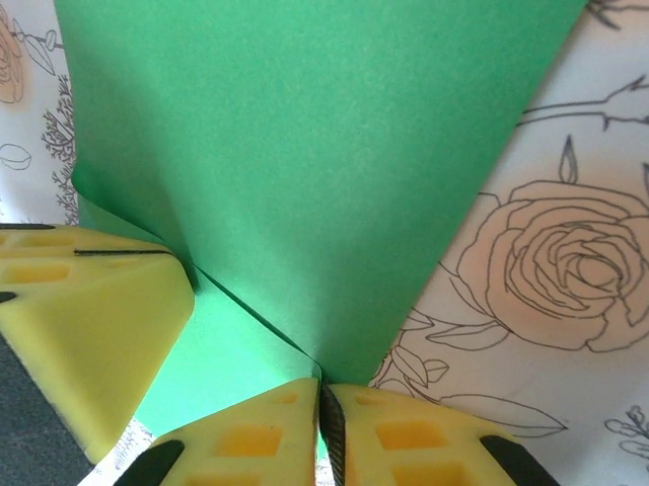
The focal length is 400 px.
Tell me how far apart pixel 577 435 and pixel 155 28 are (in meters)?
0.105

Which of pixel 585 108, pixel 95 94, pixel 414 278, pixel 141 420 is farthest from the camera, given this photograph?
pixel 141 420

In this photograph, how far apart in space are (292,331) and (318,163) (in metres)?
0.040

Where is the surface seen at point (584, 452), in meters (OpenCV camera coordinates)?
(0.042, 0.034, 0.064)

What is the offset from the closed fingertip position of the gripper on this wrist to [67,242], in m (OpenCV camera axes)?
(-0.065, -0.036, 0.003)

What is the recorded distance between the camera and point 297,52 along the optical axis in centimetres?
6.3

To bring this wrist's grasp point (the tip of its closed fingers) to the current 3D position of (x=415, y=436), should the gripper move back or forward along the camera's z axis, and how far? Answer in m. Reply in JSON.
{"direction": "back", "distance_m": 0.022}

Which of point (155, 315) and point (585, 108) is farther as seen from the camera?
point (155, 315)

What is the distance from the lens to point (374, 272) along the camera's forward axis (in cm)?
7.2

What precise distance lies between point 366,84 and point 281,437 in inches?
2.29

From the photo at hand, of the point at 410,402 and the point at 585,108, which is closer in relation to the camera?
the point at 585,108

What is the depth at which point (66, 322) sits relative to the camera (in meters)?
0.067

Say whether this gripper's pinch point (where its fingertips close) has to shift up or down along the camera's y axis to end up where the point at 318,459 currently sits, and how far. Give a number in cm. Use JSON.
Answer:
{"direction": "down", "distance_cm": 2.0}

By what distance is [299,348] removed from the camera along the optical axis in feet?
0.296

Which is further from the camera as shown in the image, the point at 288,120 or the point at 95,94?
the point at 95,94

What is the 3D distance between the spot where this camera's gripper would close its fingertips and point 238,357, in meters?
0.027

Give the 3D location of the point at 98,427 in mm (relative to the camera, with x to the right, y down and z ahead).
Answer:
(-42, 34, 72)

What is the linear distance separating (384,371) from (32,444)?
0.063 meters

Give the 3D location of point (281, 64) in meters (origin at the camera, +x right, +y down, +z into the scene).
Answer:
(-0.008, -0.030, 0.066)

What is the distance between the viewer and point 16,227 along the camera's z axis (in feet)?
0.329

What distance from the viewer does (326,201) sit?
0.071 m

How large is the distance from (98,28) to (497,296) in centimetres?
9.6

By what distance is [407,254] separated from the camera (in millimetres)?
67

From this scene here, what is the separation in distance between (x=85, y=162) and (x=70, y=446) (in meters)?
0.070

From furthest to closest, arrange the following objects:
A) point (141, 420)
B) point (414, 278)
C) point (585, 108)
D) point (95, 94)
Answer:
point (141, 420) > point (95, 94) > point (414, 278) > point (585, 108)

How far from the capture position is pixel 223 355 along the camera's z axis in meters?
0.106

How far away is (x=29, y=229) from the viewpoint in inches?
3.91
